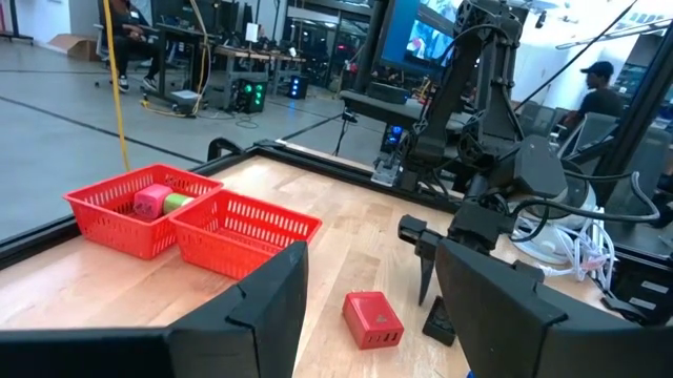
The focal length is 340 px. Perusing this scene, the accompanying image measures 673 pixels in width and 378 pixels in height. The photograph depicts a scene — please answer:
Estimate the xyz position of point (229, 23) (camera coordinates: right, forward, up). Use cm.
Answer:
(-133.6, 412.6, 206.5)

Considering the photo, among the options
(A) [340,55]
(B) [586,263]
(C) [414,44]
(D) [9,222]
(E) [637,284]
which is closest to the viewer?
(B) [586,263]

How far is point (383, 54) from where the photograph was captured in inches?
44.17

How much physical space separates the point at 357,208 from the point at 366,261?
183 millimetres

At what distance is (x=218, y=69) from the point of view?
4.44m

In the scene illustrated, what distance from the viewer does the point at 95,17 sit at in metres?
5.12

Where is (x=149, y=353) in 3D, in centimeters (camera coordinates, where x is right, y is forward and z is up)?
(-2.0, 3.6, -1.7)

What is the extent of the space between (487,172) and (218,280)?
36.7 cm

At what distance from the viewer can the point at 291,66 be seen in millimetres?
5279

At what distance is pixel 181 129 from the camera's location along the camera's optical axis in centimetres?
351.6

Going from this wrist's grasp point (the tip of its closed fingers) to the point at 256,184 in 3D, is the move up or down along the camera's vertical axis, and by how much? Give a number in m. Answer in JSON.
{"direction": "up", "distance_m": 0.035}

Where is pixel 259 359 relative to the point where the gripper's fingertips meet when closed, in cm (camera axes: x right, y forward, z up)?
(-2.5, -4.7, -1.2)

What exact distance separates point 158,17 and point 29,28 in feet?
10.59

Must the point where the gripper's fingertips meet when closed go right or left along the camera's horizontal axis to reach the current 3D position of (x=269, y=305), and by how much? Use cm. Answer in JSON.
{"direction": "left", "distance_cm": 2.4}

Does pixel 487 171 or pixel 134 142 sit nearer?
pixel 487 171

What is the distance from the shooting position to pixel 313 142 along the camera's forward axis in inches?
147.16

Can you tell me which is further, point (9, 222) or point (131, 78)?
point (131, 78)

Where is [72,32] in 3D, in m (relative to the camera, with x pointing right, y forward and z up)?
(-4.068, 5.126, 2.448)

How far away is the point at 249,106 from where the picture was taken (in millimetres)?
4672

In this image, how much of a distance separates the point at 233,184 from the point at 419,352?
43.4cm

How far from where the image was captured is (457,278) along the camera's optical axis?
9.0 centimetres

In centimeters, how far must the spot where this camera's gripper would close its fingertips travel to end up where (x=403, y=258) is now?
43.1

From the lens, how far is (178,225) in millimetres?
367

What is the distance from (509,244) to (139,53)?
4237mm

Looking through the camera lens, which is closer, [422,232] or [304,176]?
[422,232]

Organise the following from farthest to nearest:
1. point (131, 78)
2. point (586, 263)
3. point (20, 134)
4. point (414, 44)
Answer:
point (131, 78) > point (20, 134) > point (414, 44) > point (586, 263)

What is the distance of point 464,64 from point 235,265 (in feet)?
1.66
